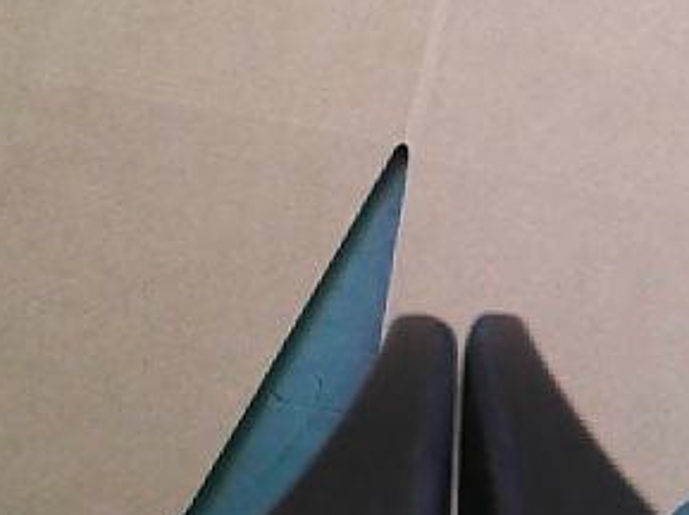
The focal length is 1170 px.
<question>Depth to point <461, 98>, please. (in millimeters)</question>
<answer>Its depth is about 280 mm.</answer>
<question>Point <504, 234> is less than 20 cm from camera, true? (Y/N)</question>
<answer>N.</answer>
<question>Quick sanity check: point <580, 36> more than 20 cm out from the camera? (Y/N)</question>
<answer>Y.</answer>
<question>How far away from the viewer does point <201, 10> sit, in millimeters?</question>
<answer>About 289 mm from the camera.</answer>
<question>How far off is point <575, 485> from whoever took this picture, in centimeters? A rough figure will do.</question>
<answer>Its depth is about 9 cm.</answer>
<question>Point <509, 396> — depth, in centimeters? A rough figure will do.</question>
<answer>Its depth is about 10 cm.</answer>
